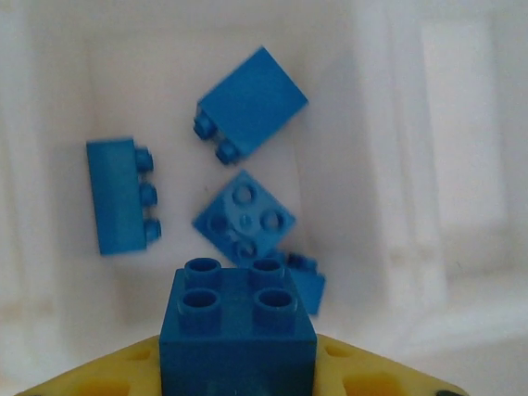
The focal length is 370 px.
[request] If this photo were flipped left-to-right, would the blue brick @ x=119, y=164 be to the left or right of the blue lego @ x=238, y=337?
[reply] right
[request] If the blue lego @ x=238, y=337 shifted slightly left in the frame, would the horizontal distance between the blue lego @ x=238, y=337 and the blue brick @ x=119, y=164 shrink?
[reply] yes
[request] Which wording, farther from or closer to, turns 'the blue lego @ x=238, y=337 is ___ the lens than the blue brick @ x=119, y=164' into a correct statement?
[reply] closer to
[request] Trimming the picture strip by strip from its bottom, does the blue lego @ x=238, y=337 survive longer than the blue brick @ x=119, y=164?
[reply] no
